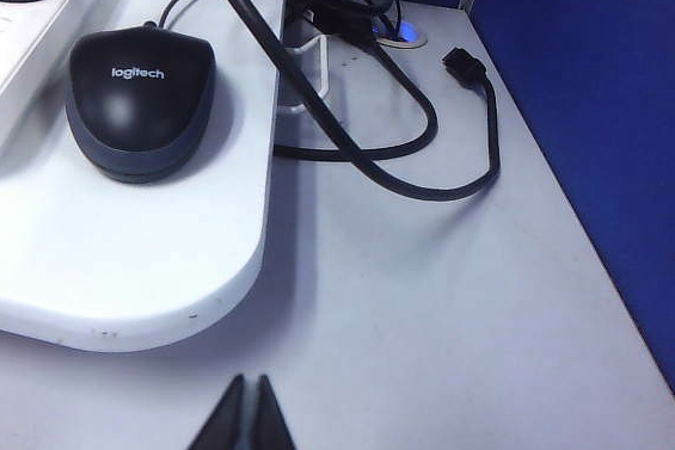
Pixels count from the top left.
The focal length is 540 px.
Question: Before I do anything, I need to know how wide the black mouse at pixel (139, 102) is.
(A) 9 cm
(B) 6 cm
(C) 15 cm
Answer: B

Question: What's the distance from my viewpoint to the black mouse at pixel (139, 102)?
(A) 41 cm
(B) 21 cm
Answer: B

